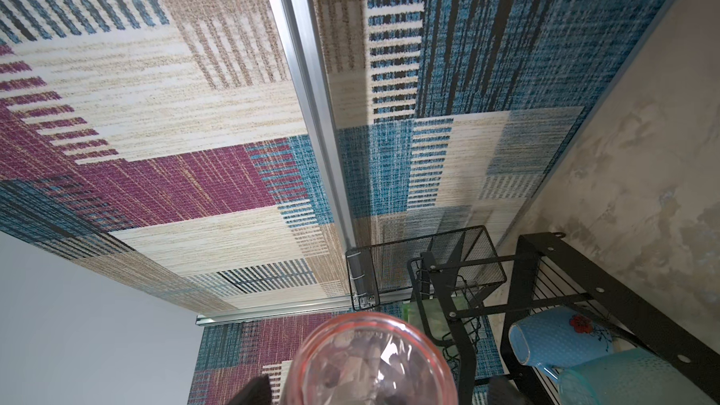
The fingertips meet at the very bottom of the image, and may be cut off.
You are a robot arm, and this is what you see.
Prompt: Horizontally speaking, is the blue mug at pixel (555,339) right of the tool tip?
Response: Yep

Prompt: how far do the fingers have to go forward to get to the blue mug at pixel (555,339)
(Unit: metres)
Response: 0.206 metres

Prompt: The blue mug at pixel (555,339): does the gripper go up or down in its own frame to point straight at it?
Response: Down

